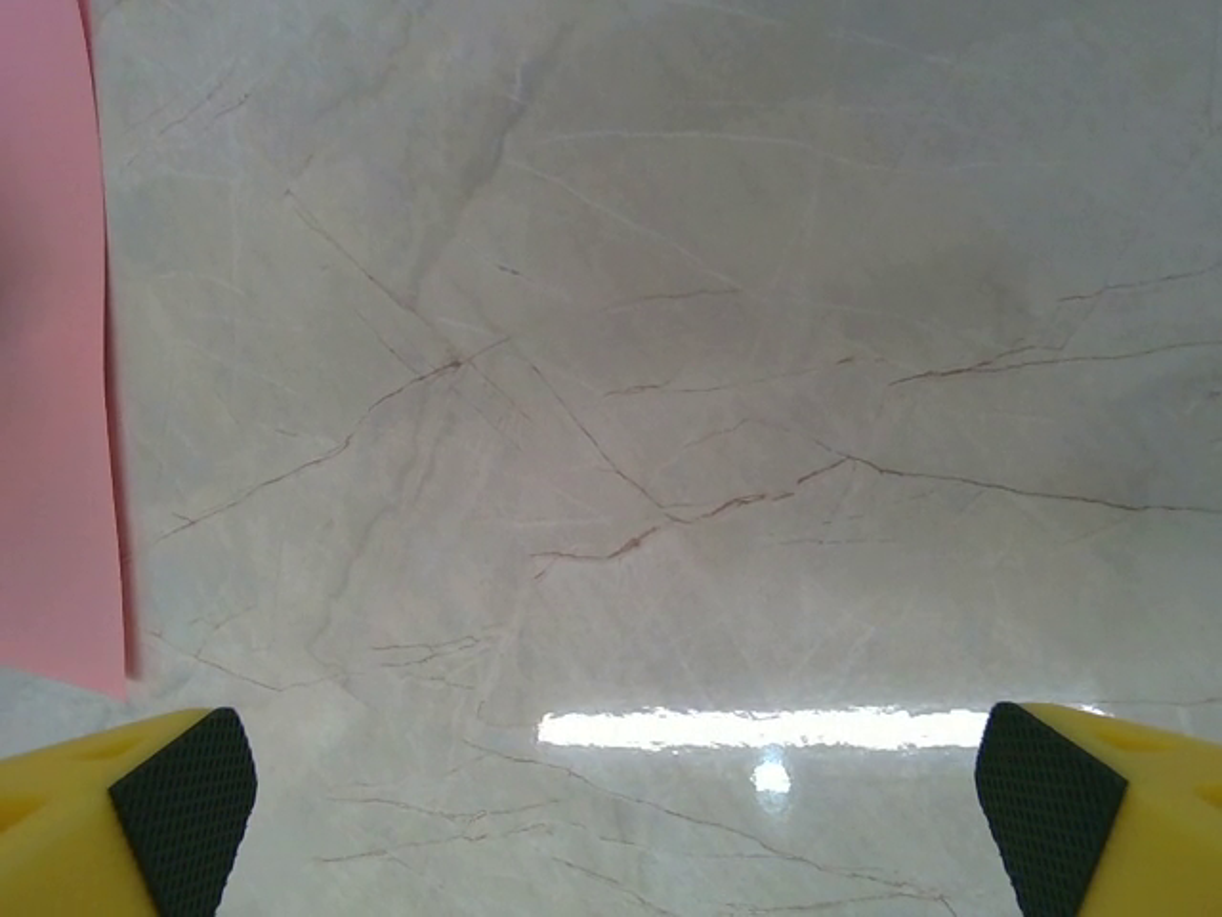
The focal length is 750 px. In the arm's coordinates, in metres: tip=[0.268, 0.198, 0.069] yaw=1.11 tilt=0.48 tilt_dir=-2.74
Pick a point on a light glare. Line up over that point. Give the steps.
Light glare: at (766, 726)
Spot straight below the gripper: (726, 594)
Error right in the image ≈ 0.008 m
Error up in the image ≈ -0.027 m
Image right, in the arm's axes = (cos(yaw), sin(yaw)) = (cos(1.11), sin(1.11)) = (0.445, 0.896)
Image up, in the arm's axes = (-sin(yaw), cos(yaw)) = (-0.896, 0.445)
Move = error right · image right + error up · image up = 0.008 · (0.445, 0.896) + (-0.027) · (-0.896, 0.445) = (0.028, -0.005) m
Target = tip + move = (0.268, 0.198) + (0.028, -0.005) = (0.296, 0.193) m
Distance to move = √(0.028² + (-0.005)²) = 0.028 m
Lined up before moving (within 0.02 m)? 0.028 ≥ 0.02, so no
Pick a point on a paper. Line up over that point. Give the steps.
Paper: at (54, 384)
Spot straight below the gripper: (726, 594)
Error right in the image ≈ -0.195 m
Error up in the image ≈ 0.040 m
Image right, in the arm's axes = (cos(yaw), sin(yaw)) = (cos(1.11), sin(1.11)) = (0.445, 0.896)
Image up, in the arm's axes = (-sin(yaw), cos(yaw)) = (-0.896, 0.445)
Move = error right · image right + error up · image up = -0.195 · (0.445, 0.896) + 0.040 · (-0.896, 0.445) = (-0.123, -0.157) m
Target = tip + move = (0.268, 0.198) + (-0.123, -0.157) = (0.145, 0.041) m
Distance to move = √((-0.123)² + (-0.157)²) = 0.199 m
Lined up before moving (within 0.02 m)? 0.199 ≥ 0.02, so no
